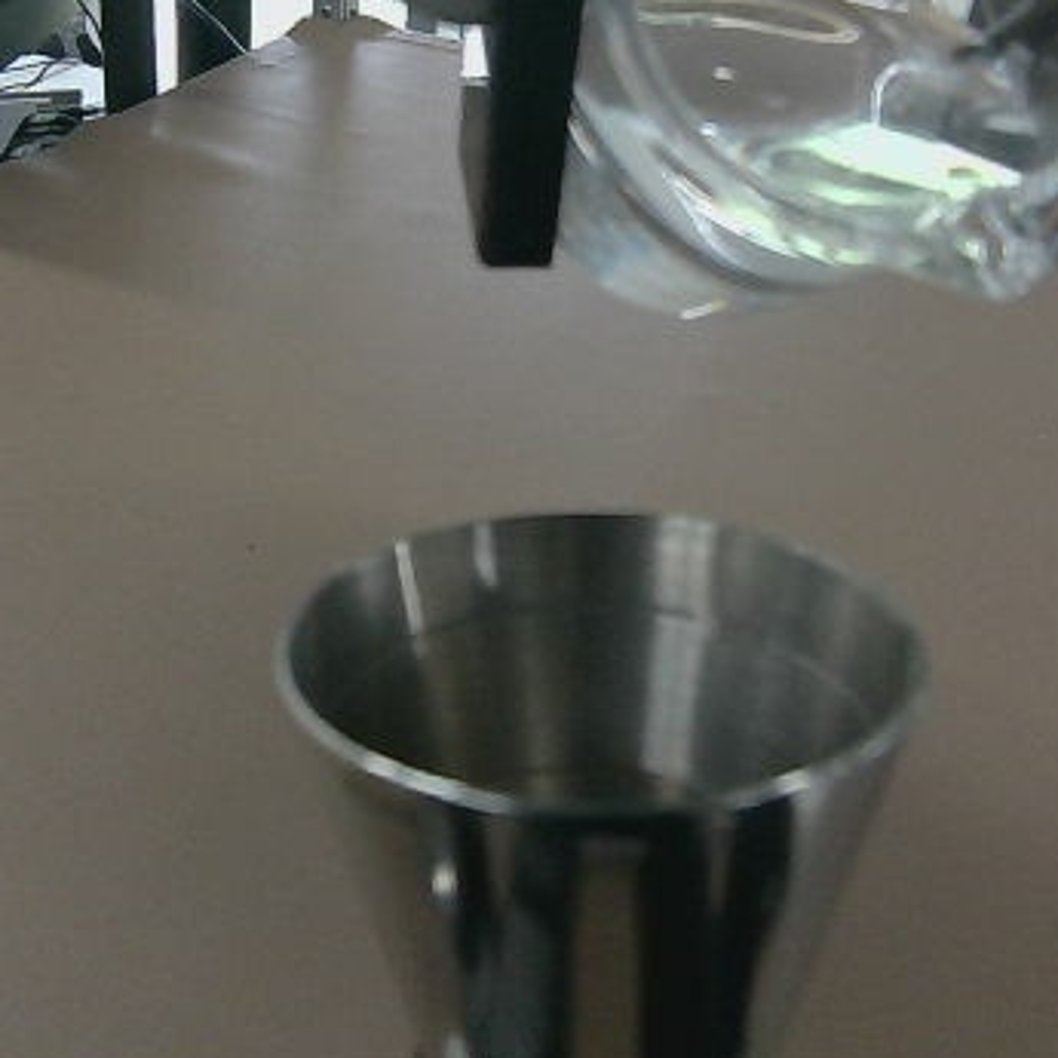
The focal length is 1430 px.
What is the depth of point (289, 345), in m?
0.763
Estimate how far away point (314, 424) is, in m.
0.694
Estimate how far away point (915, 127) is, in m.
0.154
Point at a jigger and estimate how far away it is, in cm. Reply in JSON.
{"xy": [611, 731], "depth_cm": 16.2}
